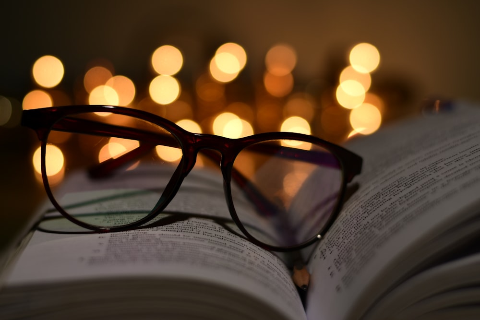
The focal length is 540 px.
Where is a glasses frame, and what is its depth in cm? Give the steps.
Location: (187, 160)
Opposite edges: (21, 122), (348, 182)
Size in the image = sqrt((348 - 21)^2 + (182 - 122)^2) = 332 px
Physical size: about 12.7 cm
Distance from the camera = focal length * physical size / size in the image = 540 * 12.7 / 332 = 20.7 cm
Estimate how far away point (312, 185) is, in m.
0.233
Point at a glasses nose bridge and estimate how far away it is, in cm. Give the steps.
Location: (215, 146)
Opposite edges: (194, 138), (234, 155)
Size in the image = sqrt((234 - 194)^2 + (155 - 138)^2) = 43 px
Physical size: about 1.6 cm
Distance from the camera = focal length * physical size / size in the image = 540 * 1.6 / 43 = 20.1 cm
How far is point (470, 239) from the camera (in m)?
0.170
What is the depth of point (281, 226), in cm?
23.1
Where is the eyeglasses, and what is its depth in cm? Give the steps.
Location: (163, 158)
Opposite edges: (41, 156), (343, 196)
Size in the image = sqrt((343 - 41)^2 + (196 - 156)^2) = 305 px
Physical size: about 12.3 cm
Distance from the camera = focal length * physical size / size in the image = 540 * 12.3 / 305 = 21.8 cm
